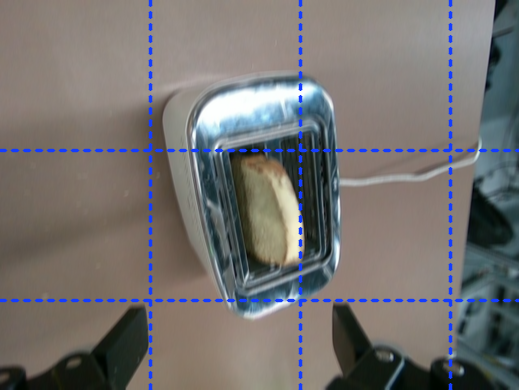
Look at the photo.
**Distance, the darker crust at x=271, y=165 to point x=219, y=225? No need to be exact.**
75 mm

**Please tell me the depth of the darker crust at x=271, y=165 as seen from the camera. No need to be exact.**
276 mm

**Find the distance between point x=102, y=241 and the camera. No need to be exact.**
424 mm

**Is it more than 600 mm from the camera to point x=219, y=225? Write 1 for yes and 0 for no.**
0

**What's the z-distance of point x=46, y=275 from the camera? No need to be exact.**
406 mm

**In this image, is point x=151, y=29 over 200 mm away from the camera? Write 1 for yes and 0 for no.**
1

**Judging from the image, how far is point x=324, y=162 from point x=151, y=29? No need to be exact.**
266 mm

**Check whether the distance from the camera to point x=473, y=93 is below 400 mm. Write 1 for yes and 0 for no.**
0

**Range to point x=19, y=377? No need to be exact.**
97 mm

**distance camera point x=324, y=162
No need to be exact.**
325 mm

